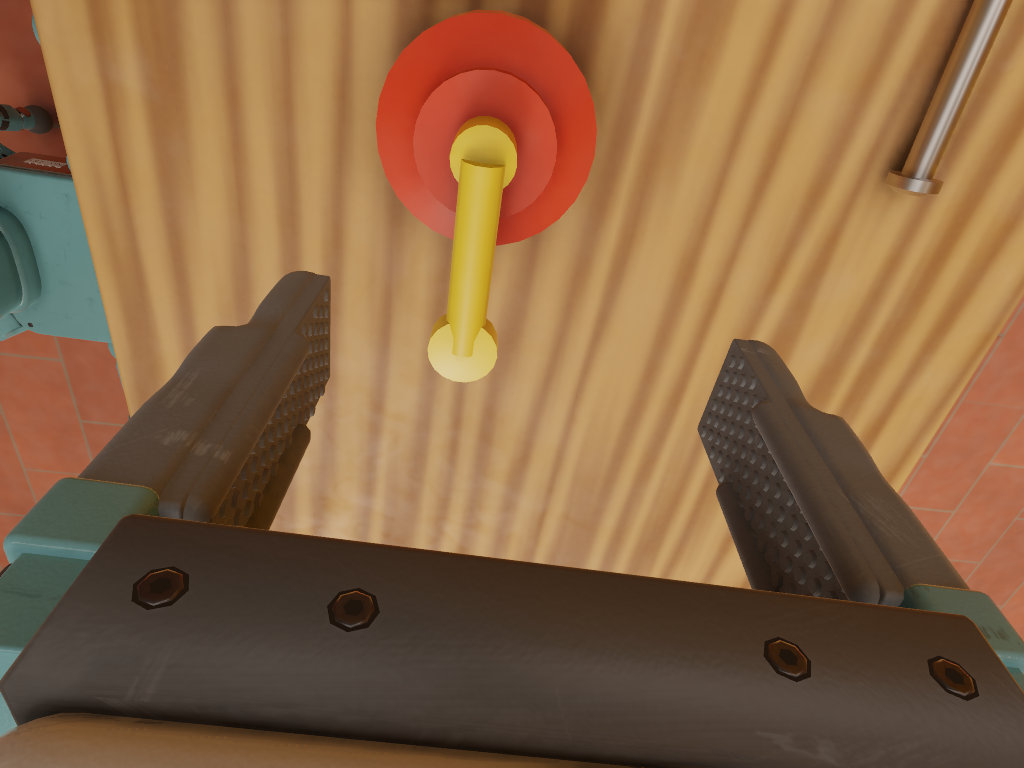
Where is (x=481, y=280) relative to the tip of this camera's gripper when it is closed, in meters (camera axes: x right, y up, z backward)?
(-0.018, 0.043, -0.144)

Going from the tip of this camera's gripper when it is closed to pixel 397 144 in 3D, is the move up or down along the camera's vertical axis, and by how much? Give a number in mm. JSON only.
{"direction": "up", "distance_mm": 111}

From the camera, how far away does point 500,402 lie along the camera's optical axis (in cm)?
45.3

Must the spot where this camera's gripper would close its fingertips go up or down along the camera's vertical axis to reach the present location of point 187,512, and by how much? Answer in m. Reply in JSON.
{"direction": "down", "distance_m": 0.023}

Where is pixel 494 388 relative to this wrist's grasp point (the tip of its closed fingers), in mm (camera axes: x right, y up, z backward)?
(-16, -10, -293)

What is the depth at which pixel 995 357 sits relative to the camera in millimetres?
1385

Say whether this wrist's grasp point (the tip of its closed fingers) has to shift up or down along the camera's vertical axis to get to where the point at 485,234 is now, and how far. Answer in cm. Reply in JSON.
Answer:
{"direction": "up", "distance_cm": 6.2}

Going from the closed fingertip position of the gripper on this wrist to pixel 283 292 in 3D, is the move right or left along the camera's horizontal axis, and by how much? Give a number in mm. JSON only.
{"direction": "left", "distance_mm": 51}

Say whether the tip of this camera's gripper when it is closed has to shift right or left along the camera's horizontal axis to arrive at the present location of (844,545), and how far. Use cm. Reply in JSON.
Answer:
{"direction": "right", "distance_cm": 4.7}

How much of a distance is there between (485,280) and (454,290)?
16 mm

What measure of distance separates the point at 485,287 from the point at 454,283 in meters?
0.015

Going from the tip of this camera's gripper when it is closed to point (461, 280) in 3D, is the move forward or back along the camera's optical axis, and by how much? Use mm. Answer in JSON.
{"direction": "forward", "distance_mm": 143}

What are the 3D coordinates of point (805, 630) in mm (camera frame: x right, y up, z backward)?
(31, -26, -66)

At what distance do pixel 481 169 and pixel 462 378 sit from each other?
0.109 m

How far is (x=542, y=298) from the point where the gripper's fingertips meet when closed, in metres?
0.260

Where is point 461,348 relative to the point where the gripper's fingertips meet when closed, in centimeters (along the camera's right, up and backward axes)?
(-2.9, 1.1, -16.3)

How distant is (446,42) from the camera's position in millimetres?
285

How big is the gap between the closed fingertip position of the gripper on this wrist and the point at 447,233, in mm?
201

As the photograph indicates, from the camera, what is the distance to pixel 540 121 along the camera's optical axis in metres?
0.288

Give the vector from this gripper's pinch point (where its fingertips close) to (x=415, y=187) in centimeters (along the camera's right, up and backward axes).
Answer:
(-5.3, 9.4, -16.5)
